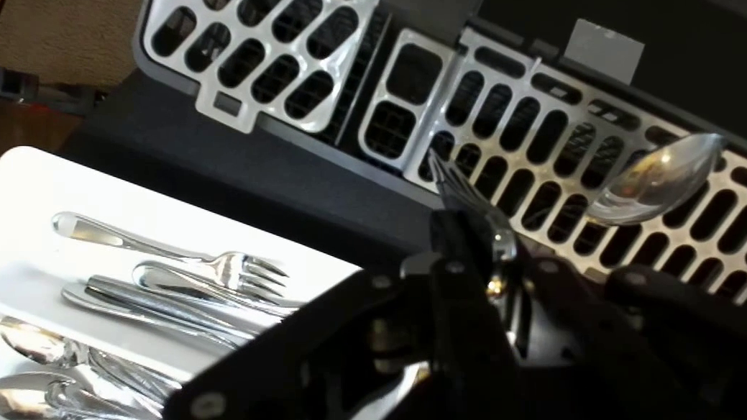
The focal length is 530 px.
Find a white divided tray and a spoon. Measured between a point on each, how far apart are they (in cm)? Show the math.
White divided tray: pixel (22, 185), depth ≈ 32.6 cm
Spoon: pixel (656, 182), depth ≈ 17.1 cm
Gap across the image ≈ 31.0 cm
Depth gap = 32.6 − 17.1 = 15.5 cm
Total distance = √(gap across the image² + depth gap²) = √(31.0² + 15.5²) = 34.7 cm
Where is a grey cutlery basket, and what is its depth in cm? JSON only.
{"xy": [261, 47], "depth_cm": 22.2}
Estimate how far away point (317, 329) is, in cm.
10.3
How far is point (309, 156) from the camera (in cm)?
35.6
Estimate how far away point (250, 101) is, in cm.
22.5
